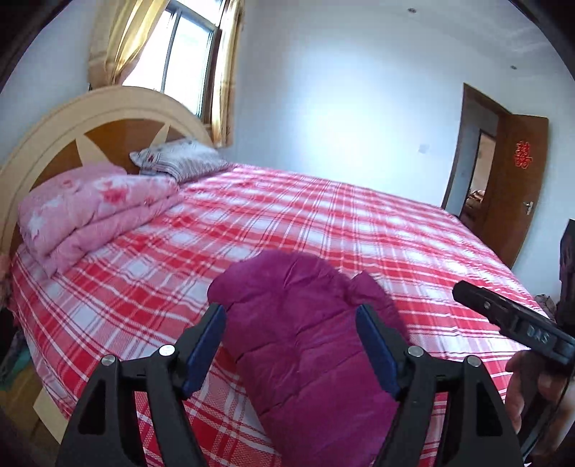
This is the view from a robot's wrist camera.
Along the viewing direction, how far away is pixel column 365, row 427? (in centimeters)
14.3 centimeters or so.
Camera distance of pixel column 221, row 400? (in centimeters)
19.7 centimeters.
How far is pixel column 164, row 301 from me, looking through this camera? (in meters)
I'd estimate 0.315 meters.
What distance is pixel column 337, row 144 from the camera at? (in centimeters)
Its depth is about 206.1 centimeters.
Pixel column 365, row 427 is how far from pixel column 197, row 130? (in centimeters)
171.3 centimeters or so.
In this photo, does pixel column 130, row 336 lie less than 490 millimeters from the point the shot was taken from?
Yep.
